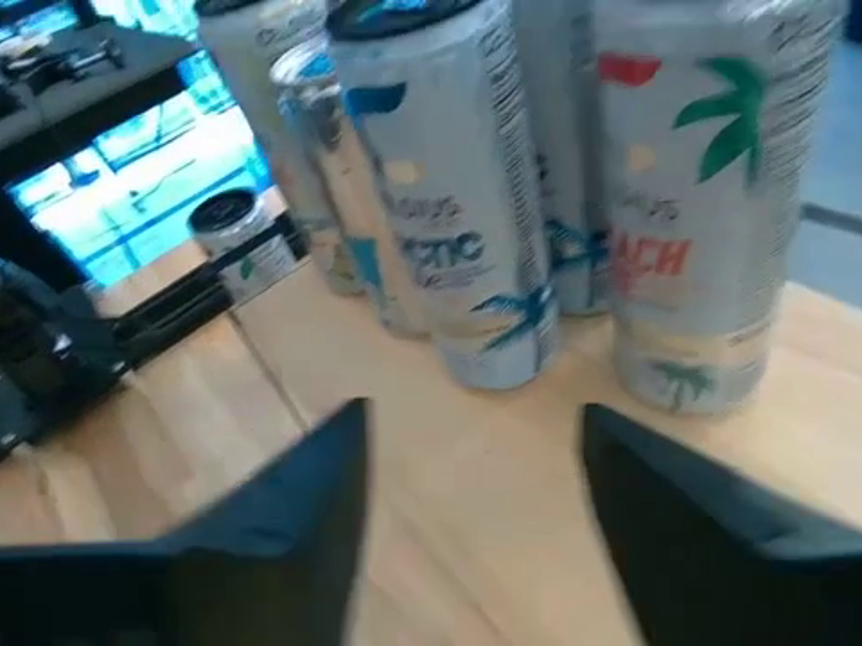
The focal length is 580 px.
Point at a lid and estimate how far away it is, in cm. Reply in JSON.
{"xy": [228, 207], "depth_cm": 43.3}
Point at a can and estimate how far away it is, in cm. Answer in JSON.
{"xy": [304, 69], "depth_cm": 21.7}
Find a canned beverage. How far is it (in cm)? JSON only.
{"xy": [422, 52], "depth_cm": 15.5}
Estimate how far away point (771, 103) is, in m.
0.15
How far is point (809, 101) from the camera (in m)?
0.15
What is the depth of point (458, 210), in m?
0.19
